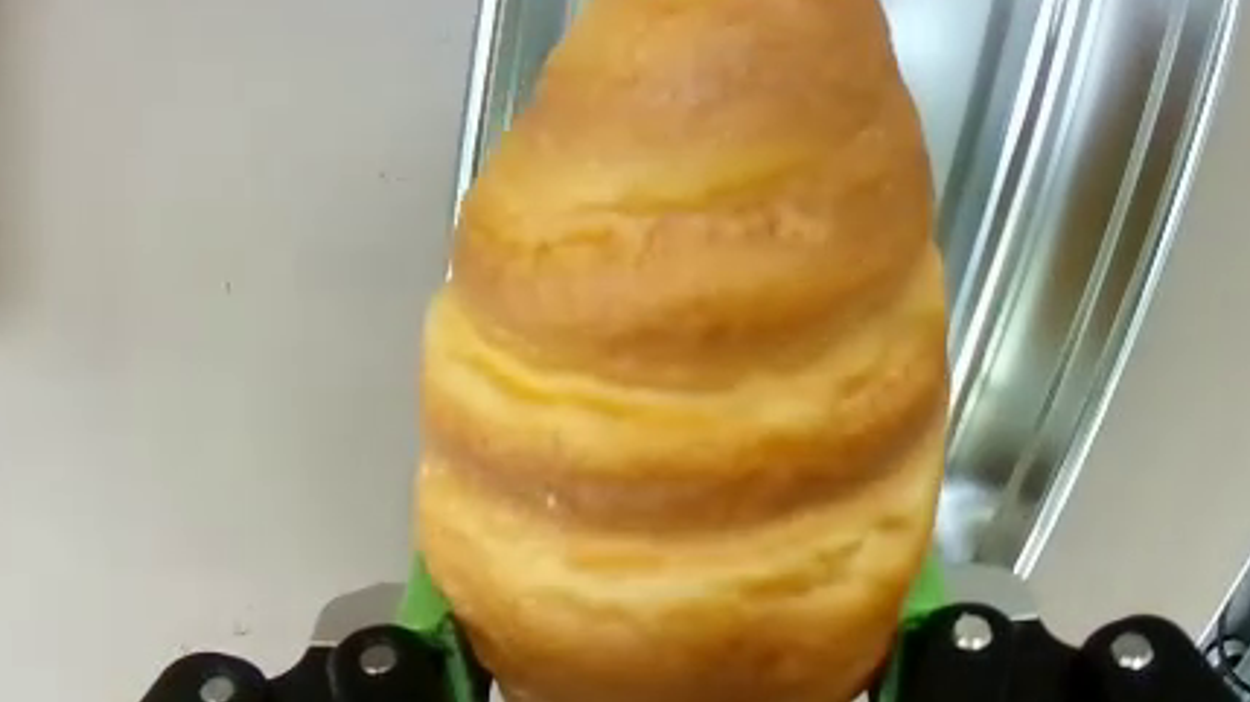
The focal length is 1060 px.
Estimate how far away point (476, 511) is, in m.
0.102
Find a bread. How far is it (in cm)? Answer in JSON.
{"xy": [683, 377], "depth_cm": 9.2}
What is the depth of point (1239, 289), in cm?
23.7
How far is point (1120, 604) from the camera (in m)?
0.275
